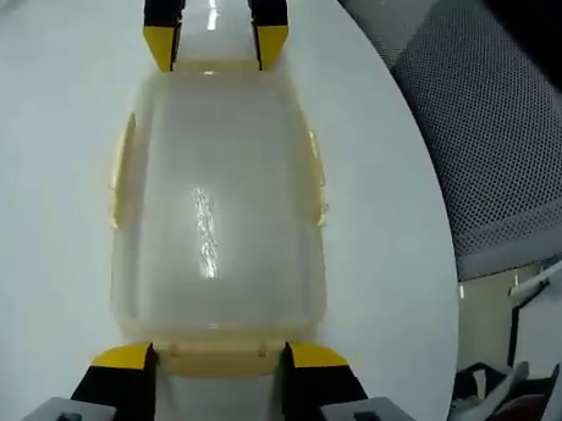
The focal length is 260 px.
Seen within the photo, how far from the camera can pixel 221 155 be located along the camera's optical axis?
150 mm

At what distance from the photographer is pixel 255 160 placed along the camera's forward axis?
0.154 meters

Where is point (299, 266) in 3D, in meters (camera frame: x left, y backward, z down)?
(-0.011, -0.138, 0.030)

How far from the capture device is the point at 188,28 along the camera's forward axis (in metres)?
0.191

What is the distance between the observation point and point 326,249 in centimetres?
14.5

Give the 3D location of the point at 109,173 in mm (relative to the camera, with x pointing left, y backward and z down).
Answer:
(103, -132, -24)

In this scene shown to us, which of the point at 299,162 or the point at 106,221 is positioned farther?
the point at 299,162

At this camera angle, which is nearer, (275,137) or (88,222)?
(88,222)

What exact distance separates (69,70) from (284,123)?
0.207 m

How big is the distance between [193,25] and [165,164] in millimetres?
164

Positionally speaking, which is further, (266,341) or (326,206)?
(326,206)

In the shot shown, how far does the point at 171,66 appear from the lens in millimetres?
161

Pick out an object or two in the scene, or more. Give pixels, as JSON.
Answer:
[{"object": "clear plastic food container", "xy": [214, 221]}, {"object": "grey mesh chair", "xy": [495, 111]}]

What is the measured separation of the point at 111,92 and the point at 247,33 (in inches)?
5.21

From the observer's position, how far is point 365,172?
0.553 ft

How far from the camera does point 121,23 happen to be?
185mm

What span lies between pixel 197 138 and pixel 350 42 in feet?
0.666

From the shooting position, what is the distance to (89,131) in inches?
5.46
